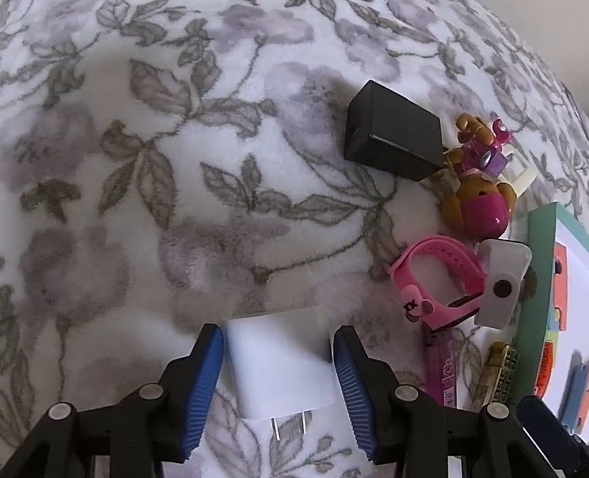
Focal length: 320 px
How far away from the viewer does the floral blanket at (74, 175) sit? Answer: Around 5.0 in.
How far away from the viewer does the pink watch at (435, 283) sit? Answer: Around 6.7 in.
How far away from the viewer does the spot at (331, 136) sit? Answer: Around 6.7 in.
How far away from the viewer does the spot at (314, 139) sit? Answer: Around 6.6 in.
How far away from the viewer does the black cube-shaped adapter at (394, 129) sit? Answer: Around 5.9 in.
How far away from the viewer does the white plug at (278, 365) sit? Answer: Around 4.4 in.
